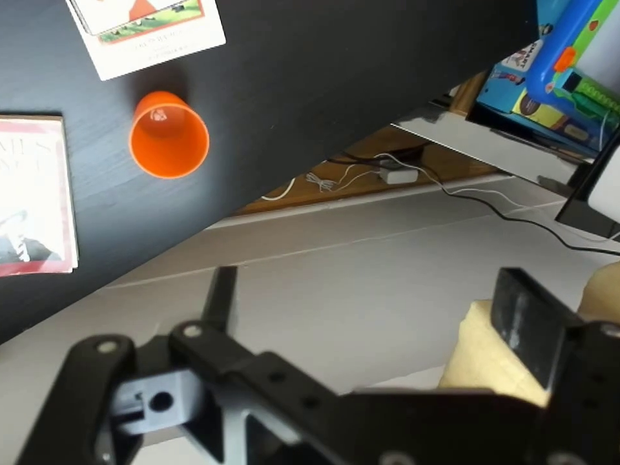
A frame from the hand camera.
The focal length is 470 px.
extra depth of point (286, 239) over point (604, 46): 33.7 cm.
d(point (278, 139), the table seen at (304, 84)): 7.3 cm.
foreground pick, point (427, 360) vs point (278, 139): Point (278, 139).
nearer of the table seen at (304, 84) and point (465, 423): Point (465, 423).
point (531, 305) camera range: 14.1 cm.
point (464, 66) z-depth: 63.0 cm.
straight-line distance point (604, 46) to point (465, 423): 80.6 cm.
